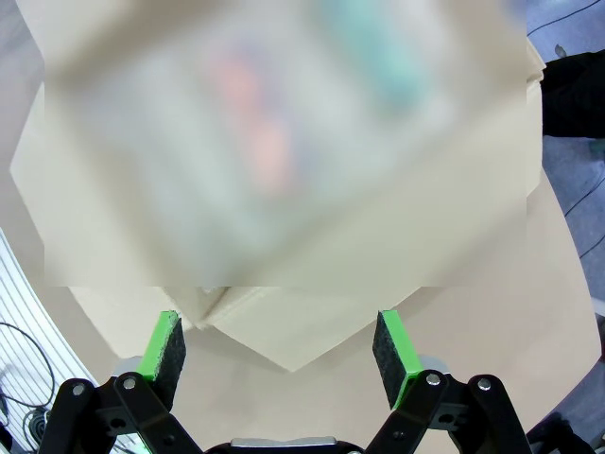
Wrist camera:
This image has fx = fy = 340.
(1) The surface at x=544, y=270 is how far from the surface at x=291, y=359?
A. 322 mm
B. 206 mm
C. 132 mm
Solution: A
(2) Give me the range from the camera to the surface at x=24, y=186.
A. 108 mm
B. 256 mm
C. 166 mm
Solution: B
(3) Tell me the depth offset from the surface at x=291, y=359 to the surface at x=569, y=329.
A. 25 mm
B. 51 mm
Solution: B
